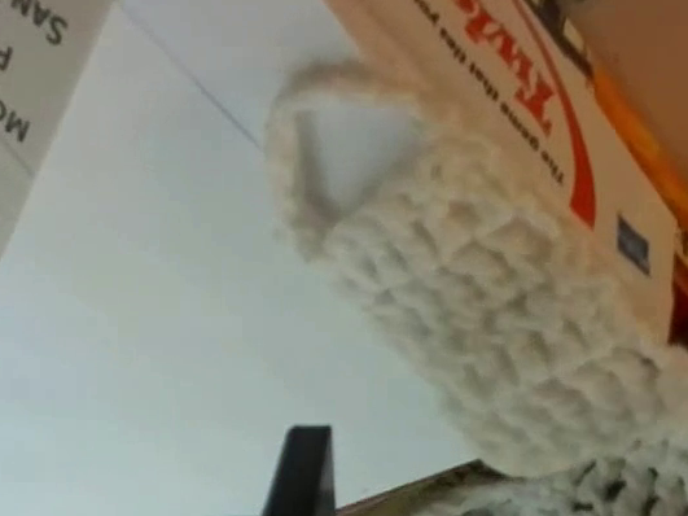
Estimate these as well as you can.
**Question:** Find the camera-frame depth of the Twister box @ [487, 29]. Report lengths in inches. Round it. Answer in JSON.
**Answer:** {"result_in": 7}

